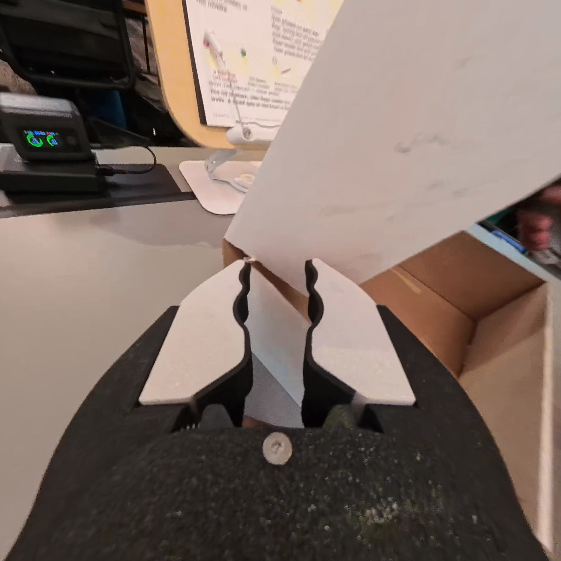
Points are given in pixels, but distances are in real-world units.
distance from the spot at pixel (x=115, y=204) to the spot at pixel (x=355, y=224) is roughly 349 millimetres
The nearer to the camera, of the spot at pixel (x=291, y=500) and the spot at pixel (x=28, y=265), is the spot at pixel (x=291, y=500).
The estimated depth of the spot at pixel (x=202, y=32) from the camera is 241 millimetres.
From the lens, the spot at pixel (x=535, y=180) is about 90 millimetres away.
From where the picture was taken, the spot at pixel (x=355, y=224) is about 134 millimetres away.
Of the two, the spot at pixel (x=115, y=204) and the spot at pixel (x=448, y=92), the farther is the spot at pixel (x=115, y=204).
The spot at pixel (x=291, y=500) lies at a distance from the spot at pixel (x=448, y=92) of about 128 millimetres.
